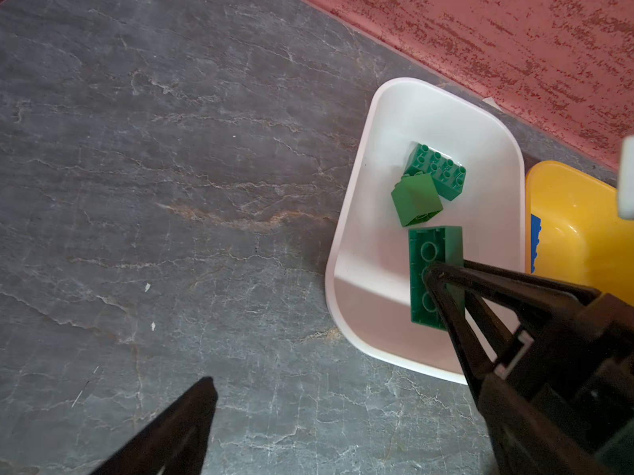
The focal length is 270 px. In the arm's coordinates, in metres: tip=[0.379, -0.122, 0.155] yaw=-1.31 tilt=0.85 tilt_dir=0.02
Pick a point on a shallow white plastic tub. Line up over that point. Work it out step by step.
Shallow white plastic tub: at (416, 114)
Going straight down, the gripper lands at: (300, 364)
Error right in the image ≈ 0.108 m
Error up in the image ≈ 0.232 m
Image right, in the arm's axes = (cos(yaw), sin(yaw)) = (cos(-1.31), sin(-1.31)) = (0.258, -0.966)
Image up, in the arm's axes = (-sin(yaw), cos(yaw)) = (0.966, 0.258)
Move = error right × image right + error up × image up = 0.108 × (0.258, -0.966) + 0.232 × (0.966, 0.258) = (0.252, -0.044) m
New position = tip + move = (0.379, -0.122) + (0.252, -0.044) = (0.631, -0.166) m
Length of the move = √(0.252² + (-0.044)²) = 0.256 m
Lined up to begin with (within 0.02 m)? 0.256 ≥ 0.02, so no
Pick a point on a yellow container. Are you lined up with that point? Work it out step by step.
Yellow container: at (595, 248)
Going straight down, the gripper lands at: (300, 364)
Error right in the image ≈ 0.349 m
Error up in the image ≈ 0.113 m
Image right, in the arm's axes = (cos(yaw), sin(yaw)) = (cos(-1.31), sin(-1.31)) = (0.258, -0.966)
Image up, in the arm's axes = (-sin(yaw), cos(yaw)) = (0.966, 0.258)
Move = error right × image right + error up × image up = 0.349 × (0.258, -0.966) + 0.113 × (0.966, 0.258) = (0.199, -0.308) m
New position = tip + move = (0.379, -0.122) + (0.199, -0.308) = (0.578, -0.430) m
Length of the move = √(0.199² + (-0.308)²) = 0.367 m
Lined up (within 0.02 m)? 0.367 ≥ 0.02, so no
